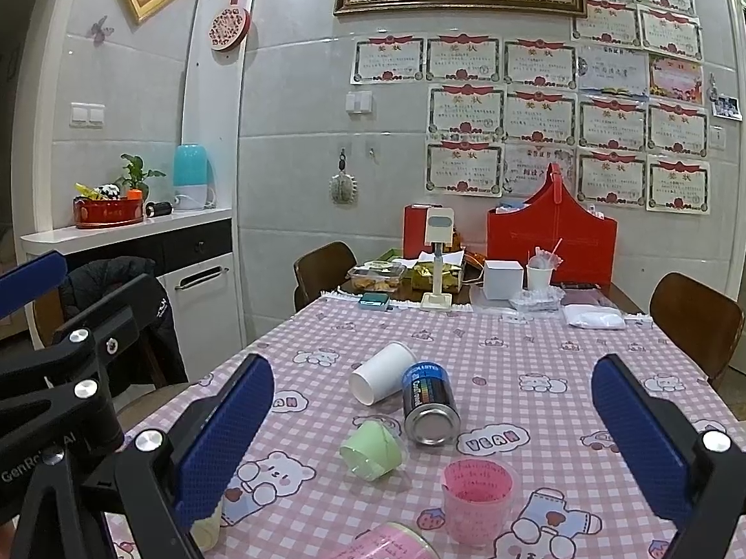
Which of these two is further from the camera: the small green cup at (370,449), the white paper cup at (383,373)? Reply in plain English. Ranking the small green cup at (370,449) and the white paper cup at (383,373) by depth, the farther comes out as the white paper cup.
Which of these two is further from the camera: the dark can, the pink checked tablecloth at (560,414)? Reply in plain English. Ranking the dark can and the pink checked tablecloth by depth, the farther comes out as the pink checked tablecloth.
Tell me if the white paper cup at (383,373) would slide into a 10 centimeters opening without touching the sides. yep
